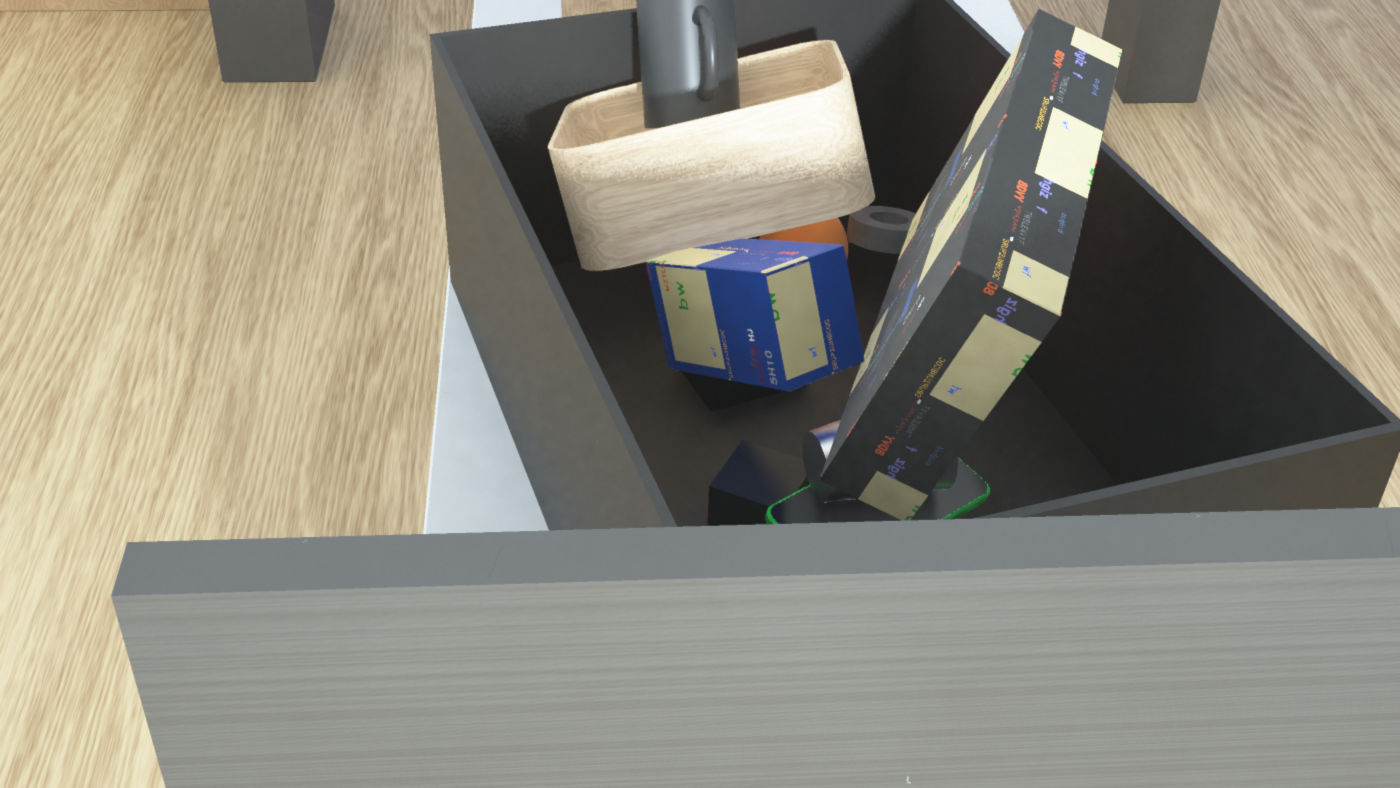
Tell me if point (753,133) is beyond 65 cm from the camera. -> yes
Range to point (1126,324)? -> 109.4 cm
I'm trying to tell which is farther from the camera, the bin near (713,162) or point (691,531). -> the bin near (713,162)
how far past point (574,326) is the mug near (687,60), depth-wise -> 25.4 cm
